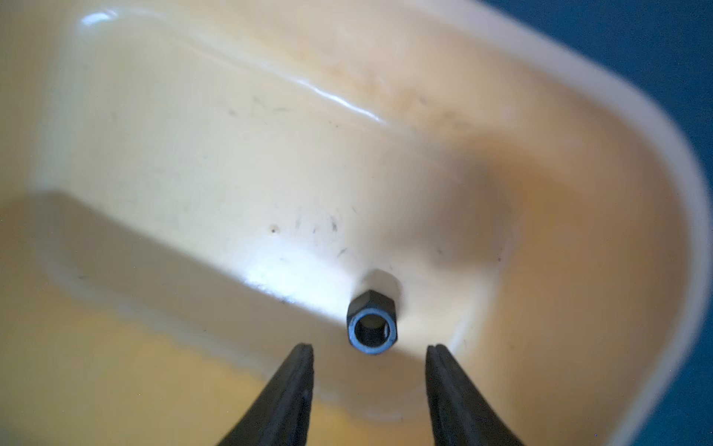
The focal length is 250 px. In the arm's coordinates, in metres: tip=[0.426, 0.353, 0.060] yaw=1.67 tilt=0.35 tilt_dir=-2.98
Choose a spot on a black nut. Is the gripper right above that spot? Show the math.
Black nut: pixel (373, 324)
Spot straight below the gripper: (365, 317)
Error right in the image: about 0.004 m
Error up in the image: about -0.004 m
Image right, in the arm's axes = (cos(yaw), sin(yaw)) = (cos(1.67), sin(1.67)) = (-0.099, 0.995)
Image up, in the arm's axes = (-sin(yaw), cos(yaw)) = (-0.995, -0.099)
Move = error right * image right + error up * image up = 0.004 * (-0.099, 0.995) + (-0.004) * (-0.995, -0.099) = (0.004, 0.004) m
Target = tip + move = (0.426, 0.353) + (0.004, 0.004) = (0.430, 0.357) m
Length of the move = sqrt(0.004^2 + 0.004^2) = 0.006 m
Lined up (within 0.02 m)? 0.006 < 0.02, so yes
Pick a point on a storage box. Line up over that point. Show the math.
Storage box: pixel (232, 155)
Spot straight below the gripper: (365, 317)
Error right in the image: about -0.066 m
Error up in the image: about 0.076 m
Image right, in the arm's axes = (cos(yaw), sin(yaw)) = (cos(1.67), sin(1.67)) = (-0.099, 0.995)
Image up, in the arm's axes = (-sin(yaw), cos(yaw)) = (-0.995, -0.099)
Move = error right * image right + error up * image up = -0.066 * (-0.099, 0.995) + 0.076 * (-0.995, -0.099) = (-0.069, -0.073) m
Target = tip + move = (0.426, 0.353) + (-0.069, -0.073) = (0.357, 0.280) m
Length of the move = sqrt((-0.069)^2 + (-0.073)^2) = 0.100 m
Lined up already (within 0.02 m)? 0.100 >= 0.02, so no
